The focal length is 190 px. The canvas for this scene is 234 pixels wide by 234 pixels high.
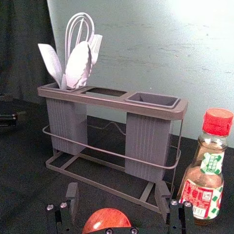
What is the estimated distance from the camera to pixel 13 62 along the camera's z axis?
0.814 meters

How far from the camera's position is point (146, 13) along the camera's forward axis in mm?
720

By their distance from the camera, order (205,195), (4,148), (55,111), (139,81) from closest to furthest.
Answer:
(205,195)
(55,111)
(4,148)
(139,81)

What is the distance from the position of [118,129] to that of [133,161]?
0.841ft

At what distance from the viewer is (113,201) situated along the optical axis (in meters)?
0.305

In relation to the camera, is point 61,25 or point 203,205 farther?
point 61,25

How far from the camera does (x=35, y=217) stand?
270 millimetres

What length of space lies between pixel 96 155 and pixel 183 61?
0.514 meters

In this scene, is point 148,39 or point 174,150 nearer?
point 174,150

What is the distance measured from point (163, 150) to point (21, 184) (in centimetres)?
24.9

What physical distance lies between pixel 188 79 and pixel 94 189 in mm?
589

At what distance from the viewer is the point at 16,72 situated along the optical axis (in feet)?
2.732

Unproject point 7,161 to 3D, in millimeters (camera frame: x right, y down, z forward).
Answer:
(-226, 92, 379)

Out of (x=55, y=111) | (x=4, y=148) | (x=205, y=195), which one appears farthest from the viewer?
(x=4, y=148)

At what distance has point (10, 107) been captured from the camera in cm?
64.0

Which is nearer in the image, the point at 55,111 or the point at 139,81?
the point at 55,111

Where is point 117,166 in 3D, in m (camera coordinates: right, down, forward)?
(0.000, 0.096, 0.374)

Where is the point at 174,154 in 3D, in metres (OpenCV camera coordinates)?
(0.128, 0.084, 0.437)

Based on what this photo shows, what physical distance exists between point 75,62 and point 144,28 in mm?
560

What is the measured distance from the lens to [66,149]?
0.345 m

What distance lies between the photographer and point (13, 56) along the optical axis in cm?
80.8

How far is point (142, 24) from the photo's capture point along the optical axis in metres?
0.741

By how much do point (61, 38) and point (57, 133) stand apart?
0.737m
